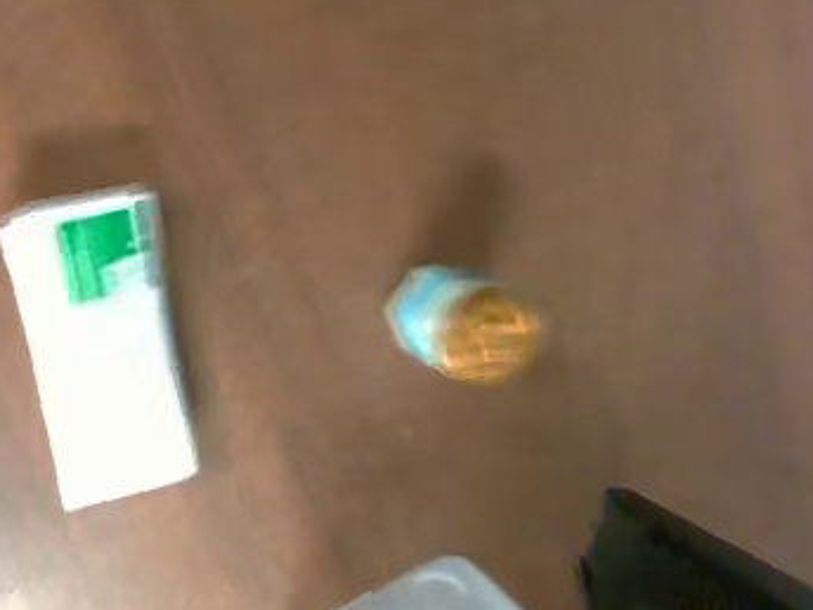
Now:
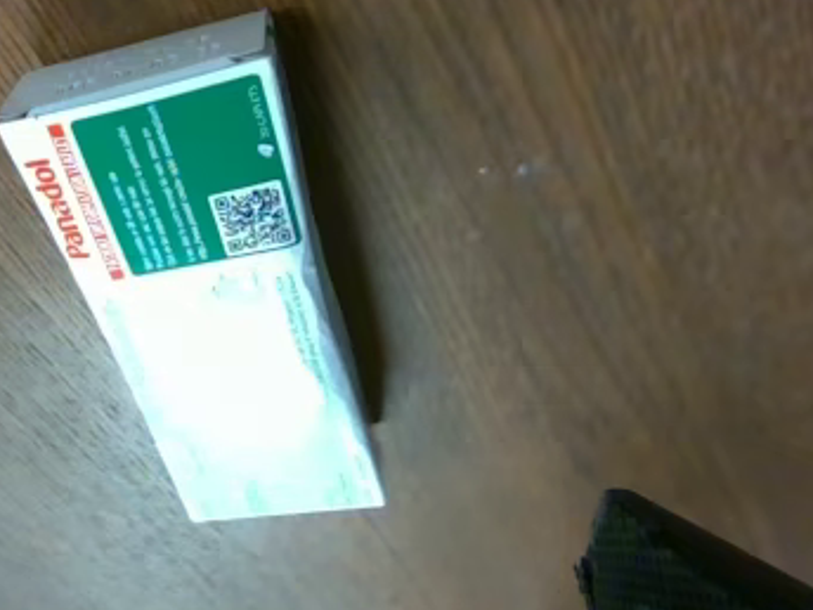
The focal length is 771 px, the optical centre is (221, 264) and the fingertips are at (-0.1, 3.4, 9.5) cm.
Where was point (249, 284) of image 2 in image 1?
[128, 313]
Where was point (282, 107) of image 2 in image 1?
[156, 218]
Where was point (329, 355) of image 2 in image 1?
[169, 368]
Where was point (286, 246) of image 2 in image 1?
[150, 289]
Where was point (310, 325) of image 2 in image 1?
[159, 345]
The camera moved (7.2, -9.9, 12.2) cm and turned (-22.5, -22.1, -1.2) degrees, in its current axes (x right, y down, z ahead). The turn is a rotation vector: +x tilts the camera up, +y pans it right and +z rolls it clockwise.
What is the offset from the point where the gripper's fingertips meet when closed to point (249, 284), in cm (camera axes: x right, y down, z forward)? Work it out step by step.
Match in image 1: (128, 313)
Lens distortion: small
Without the rotation = (128, 313) rotated by (22.5, 22.1, 1.2) degrees = (441, -6)
Disparity in y = -6 - 284 = -290 px
Pixels from centre = -6 - 264 = -270 px
Depth = (focal length * move down - pixels from centre * move ahead) / disparity = (771 * (-9.9) - (-270) * 12.2) / (-290) = (-7632.9 - (-3294)) / (-290) = -4338.9 / (-290) = 15.0 cm
Right of the camera = (x - centre x) * depth / focal length = (249 - 221) * 15.0 / 771 = 0.5 cm
Down from the camera = (y - centre y) * depth / focal length = (284 - 264) * 15.0 / 771 = 0.4 cm
From the fingertips = (right, down, depth) - fingertips = (0.5, 0.4, 15.0) - (-0.1, 3.4, 9.5) = (0.6, -3.0, 5.5) cm
Is that point where the fingertips would close? no
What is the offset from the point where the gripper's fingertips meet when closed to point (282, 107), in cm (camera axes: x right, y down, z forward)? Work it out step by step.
Match in image 1: (156, 218)
Lens distortion: small
Without the rotation = (156, 218) rotated by (22.5, 22.1, 1.2) degrees = (480, -123)
Disparity in y = -123 - 107 = -230 px
Pixels from centre = -123 - 264 = -387 px
Depth = (focal length * move down - pixels from centre * move ahead) / disparity = (771 * (-9.9) - (-387) * 12.2) / (-230) = (-7632.9 - (-4721.4)) / (-230) = -2911.5 / (-230) = 12.7 cm
Right of the camera = (x - centre x) * depth / focal length = (282 - 221) * 12.7 / 771 = 1.0 cm
Down from the camera = (y - centre y) * depth / focal length = (107 - 264) * 12.7 / 771 = -2.6 cm
From the fingertips = (right, down, depth) - fingertips = (1.0, -2.6, 12.7) - (-0.1, 3.4, 9.5) = (1.1, -6.0, 3.2) cm
Is that point where the fingertips would close? no
